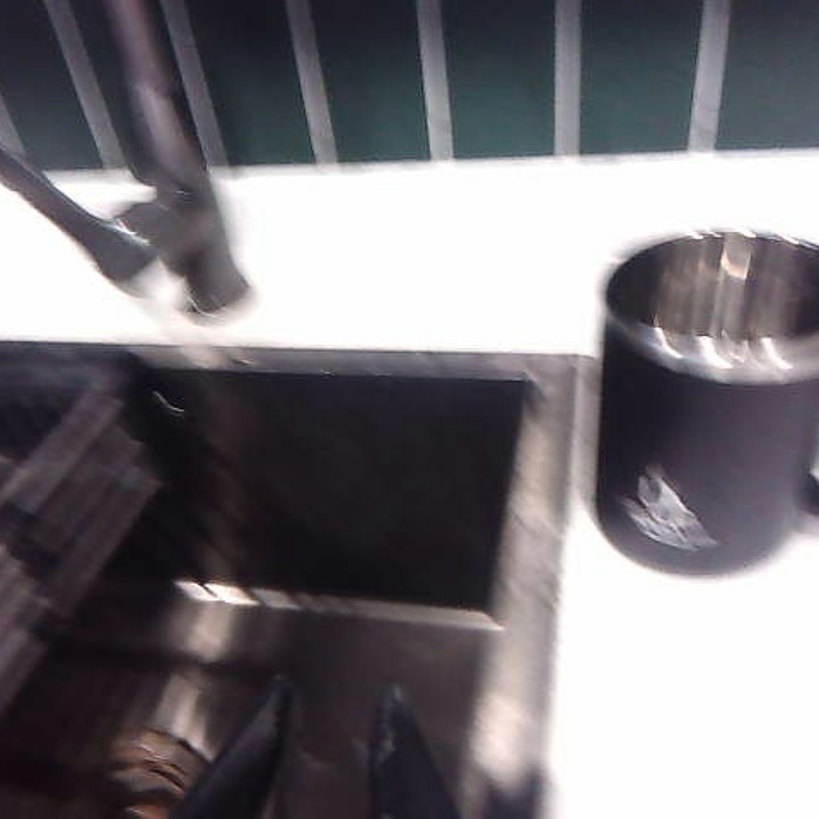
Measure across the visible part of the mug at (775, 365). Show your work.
Actual size ~ 11.3 cm
Edge pixels: (767, 555), (781, 237)
Apparent size = sqrt((781 - 767)**2 + (555 - 237)**2) = 318 px
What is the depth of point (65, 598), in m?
0.419
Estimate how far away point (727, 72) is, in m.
0.425
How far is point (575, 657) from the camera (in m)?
0.274
